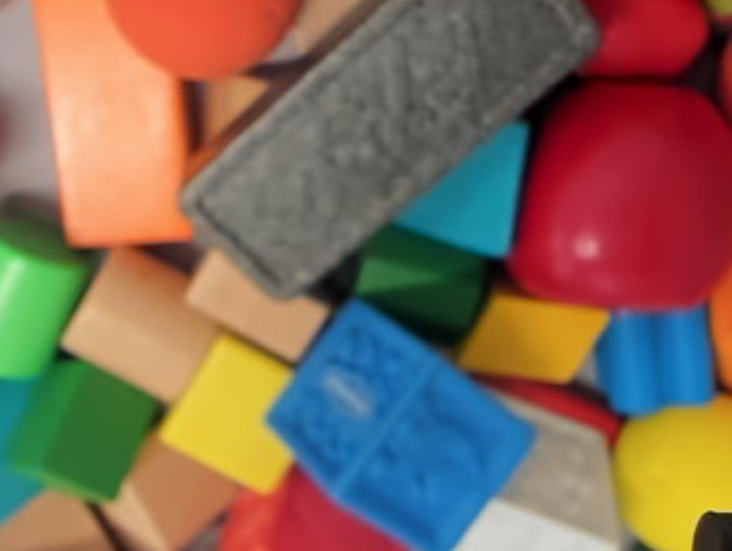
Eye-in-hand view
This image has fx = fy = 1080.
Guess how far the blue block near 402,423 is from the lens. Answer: 32.6cm
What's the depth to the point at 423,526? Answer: 34.3cm
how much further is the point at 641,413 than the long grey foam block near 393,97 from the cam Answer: 8.0cm
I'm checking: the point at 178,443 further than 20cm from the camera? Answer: Yep
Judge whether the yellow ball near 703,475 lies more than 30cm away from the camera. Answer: Yep
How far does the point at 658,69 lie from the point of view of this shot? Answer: 34.5cm
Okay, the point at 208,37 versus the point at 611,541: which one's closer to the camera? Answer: The point at 208,37
